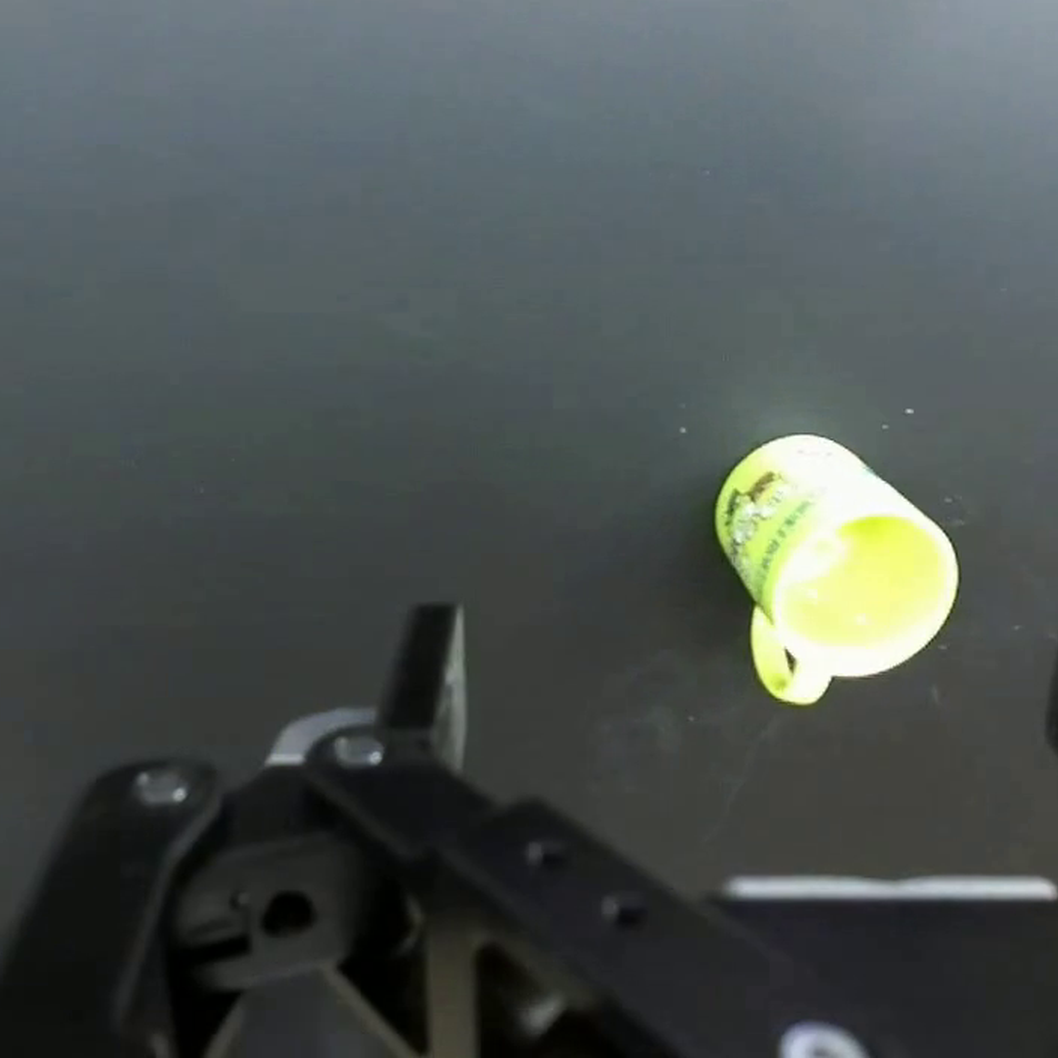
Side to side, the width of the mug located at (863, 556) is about 9 centimeters.
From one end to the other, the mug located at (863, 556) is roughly 13 centimeters.
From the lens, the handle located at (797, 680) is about 54 centimeters away.
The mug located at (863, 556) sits 53 centimeters from the camera.
